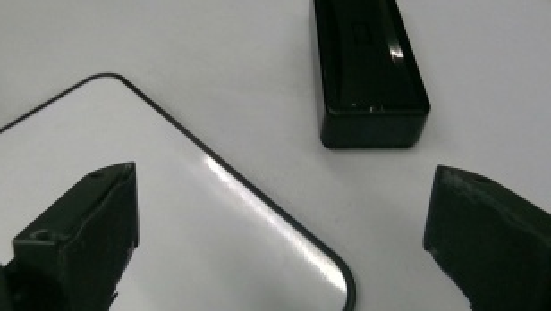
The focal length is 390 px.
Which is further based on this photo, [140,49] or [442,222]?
[140,49]

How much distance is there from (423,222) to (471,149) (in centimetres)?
5.3

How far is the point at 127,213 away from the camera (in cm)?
8.5

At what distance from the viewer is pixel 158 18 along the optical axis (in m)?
0.286

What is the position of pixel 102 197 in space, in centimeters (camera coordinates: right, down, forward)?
(-3.5, 0.8, 7.5)

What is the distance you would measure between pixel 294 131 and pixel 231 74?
62 millimetres

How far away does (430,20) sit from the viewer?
0.892 ft

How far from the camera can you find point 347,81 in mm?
199

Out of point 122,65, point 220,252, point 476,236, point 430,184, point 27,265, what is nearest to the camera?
point 27,265

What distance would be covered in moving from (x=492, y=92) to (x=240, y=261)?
0.172 meters

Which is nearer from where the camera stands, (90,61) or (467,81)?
(467,81)

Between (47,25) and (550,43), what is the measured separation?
0.349m

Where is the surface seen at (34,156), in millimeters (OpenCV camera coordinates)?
(-134, 0, 205)

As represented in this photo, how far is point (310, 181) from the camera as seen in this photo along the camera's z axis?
196 mm

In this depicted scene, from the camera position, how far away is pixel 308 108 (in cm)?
22.6

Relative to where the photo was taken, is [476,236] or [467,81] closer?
[476,236]

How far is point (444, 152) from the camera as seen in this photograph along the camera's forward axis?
0.672 feet

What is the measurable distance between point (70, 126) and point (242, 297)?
14.3 centimetres

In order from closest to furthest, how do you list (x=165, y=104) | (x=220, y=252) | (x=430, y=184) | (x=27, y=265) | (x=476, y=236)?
(x=27, y=265) → (x=476, y=236) → (x=220, y=252) → (x=430, y=184) → (x=165, y=104)

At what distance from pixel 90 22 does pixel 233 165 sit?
0.183 meters

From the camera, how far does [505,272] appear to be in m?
0.077

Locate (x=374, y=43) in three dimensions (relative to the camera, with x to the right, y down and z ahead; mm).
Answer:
(53, -61, 216)

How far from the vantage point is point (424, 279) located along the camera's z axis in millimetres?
166
